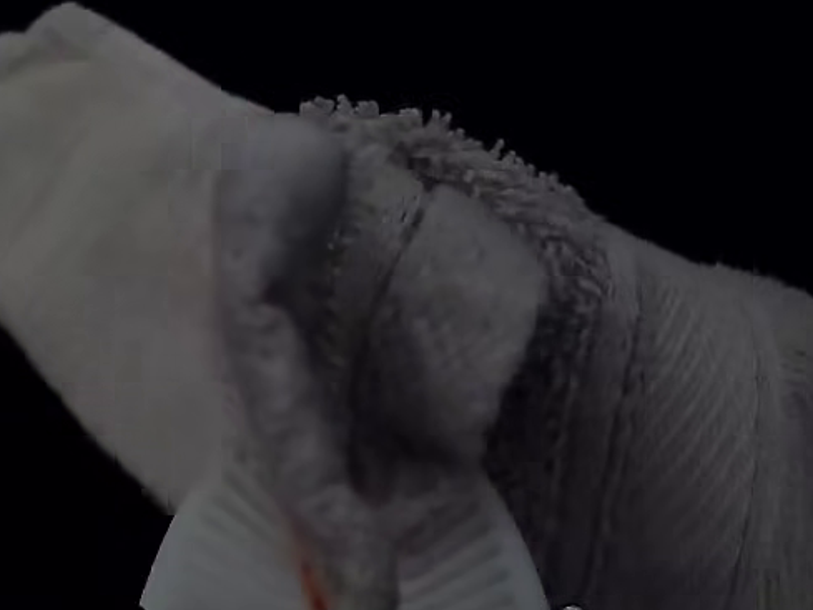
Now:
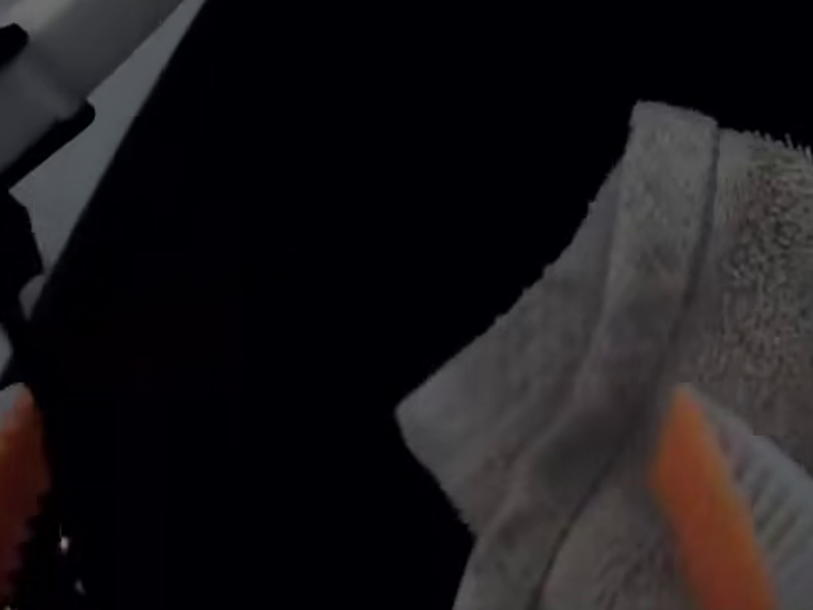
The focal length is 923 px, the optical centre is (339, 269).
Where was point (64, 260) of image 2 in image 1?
out of view
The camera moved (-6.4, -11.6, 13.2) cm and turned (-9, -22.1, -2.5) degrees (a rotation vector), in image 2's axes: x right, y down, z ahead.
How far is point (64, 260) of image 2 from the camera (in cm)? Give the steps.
Match in image 1: out of view, so can't triangulate
Depth ≈ 42.6 cm
